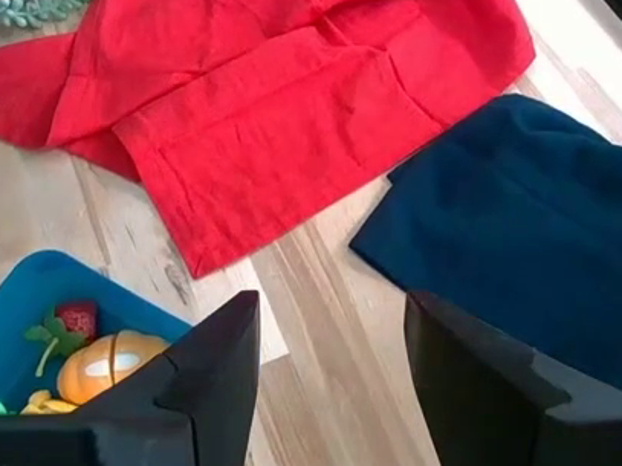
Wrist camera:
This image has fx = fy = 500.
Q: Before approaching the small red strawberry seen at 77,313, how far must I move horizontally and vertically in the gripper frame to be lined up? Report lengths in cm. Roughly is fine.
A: left: 14 cm; down: 10 cm
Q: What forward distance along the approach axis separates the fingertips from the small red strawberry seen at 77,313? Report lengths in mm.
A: 159 mm
